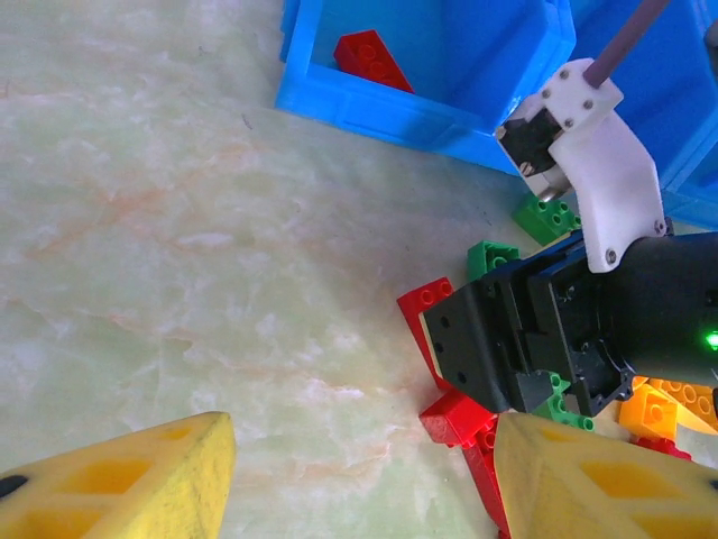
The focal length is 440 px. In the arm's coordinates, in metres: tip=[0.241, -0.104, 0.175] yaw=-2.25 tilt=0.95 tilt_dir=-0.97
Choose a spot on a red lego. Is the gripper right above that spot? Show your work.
Red lego: pixel (362, 55)
Where the gripper would land: (250, 429)
Error right in the image ≈ 0.046 m
Error up in the image ≈ 0.256 m
Image right, in the arm's axes = (cos(yaw), sin(yaw)) = (cos(-2.25), sin(-2.25)) = (-0.628, -0.778)
Image up, in the arm's axes = (-sin(yaw), cos(yaw)) = (0.778, -0.628)
Move = error right · image right + error up · image up = 0.046 · (-0.628, -0.778) + 0.256 · (0.778, -0.628) = (0.170, -0.197) m
Target = tip + move = (0.241, -0.104) + (0.170, -0.197) = (0.411, -0.301) m
Distance to move = √(0.170² + (-0.197)²) = 0.260 m
Lined up (within 0.02 m)? 0.260 ≥ 0.02, so no
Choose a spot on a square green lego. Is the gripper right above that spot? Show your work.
Square green lego: pixel (487, 255)
Where the gripper would land: (250, 429)
Error right in the image ≈ 0.152 m
Error up in the image ≈ 0.122 m
Image right, in the arm's axes = (cos(yaw), sin(yaw)) = (cos(-2.25), sin(-2.25)) = (-0.628, -0.778)
Image up, in the arm's axes = (-sin(yaw), cos(yaw)) = (0.778, -0.628)
Move = error right · image right + error up · image up = 0.152 · (-0.628, -0.778) + 0.122 · (0.778, -0.628) = (-0.001, -0.195) m
Target = tip + move = (0.241, -0.104) + (-0.001, -0.195) = (0.240, -0.299) m
Distance to move = √((-0.001)² + (-0.195)²) = 0.195 m
Lined up (within 0.02 m)? 0.195 ≥ 0.02, so no
